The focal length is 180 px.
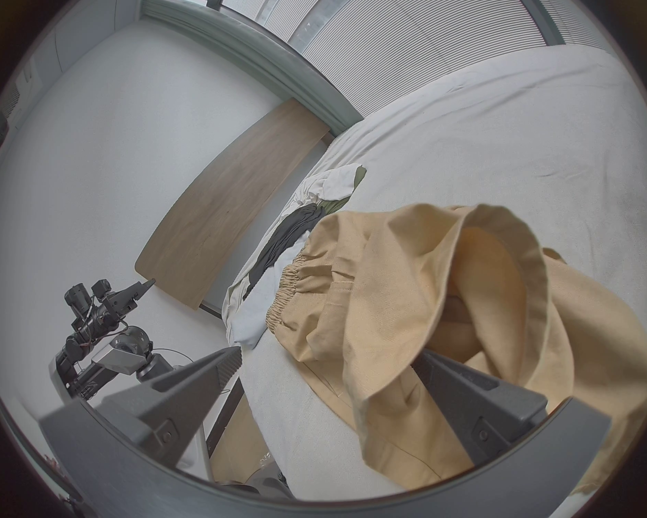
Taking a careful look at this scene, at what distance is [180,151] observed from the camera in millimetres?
739

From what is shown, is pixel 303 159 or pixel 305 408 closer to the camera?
pixel 305 408

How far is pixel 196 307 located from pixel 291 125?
1260 millimetres

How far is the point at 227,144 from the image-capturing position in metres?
0.888

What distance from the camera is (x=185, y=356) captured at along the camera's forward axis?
2.530ft

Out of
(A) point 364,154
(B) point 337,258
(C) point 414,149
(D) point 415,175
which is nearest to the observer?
(B) point 337,258

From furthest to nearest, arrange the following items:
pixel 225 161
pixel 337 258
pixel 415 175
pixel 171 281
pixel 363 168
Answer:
pixel 225 161 → pixel 171 281 → pixel 363 168 → pixel 415 175 → pixel 337 258

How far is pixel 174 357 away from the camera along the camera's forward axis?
0.735 meters

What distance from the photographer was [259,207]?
0.940m

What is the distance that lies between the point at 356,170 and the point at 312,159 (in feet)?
2.916

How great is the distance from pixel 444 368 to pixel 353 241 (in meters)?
0.148

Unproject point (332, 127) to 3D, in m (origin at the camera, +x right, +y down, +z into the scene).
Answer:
(0.071, -0.996, 1.169)

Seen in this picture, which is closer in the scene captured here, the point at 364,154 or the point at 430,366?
the point at 430,366

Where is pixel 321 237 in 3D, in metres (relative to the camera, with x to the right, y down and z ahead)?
(-0.003, -0.031, 0.257)

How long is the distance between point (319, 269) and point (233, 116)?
1293 mm

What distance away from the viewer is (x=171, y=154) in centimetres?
71.3

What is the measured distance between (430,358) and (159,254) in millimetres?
1047

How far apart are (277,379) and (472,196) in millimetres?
391

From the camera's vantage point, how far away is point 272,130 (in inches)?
38.34

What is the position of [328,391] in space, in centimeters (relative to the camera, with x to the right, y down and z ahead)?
(0.5, 14.9, 17.2)

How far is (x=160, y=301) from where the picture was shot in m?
0.726

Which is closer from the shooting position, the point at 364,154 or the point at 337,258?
the point at 337,258

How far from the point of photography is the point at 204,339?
33.33 inches
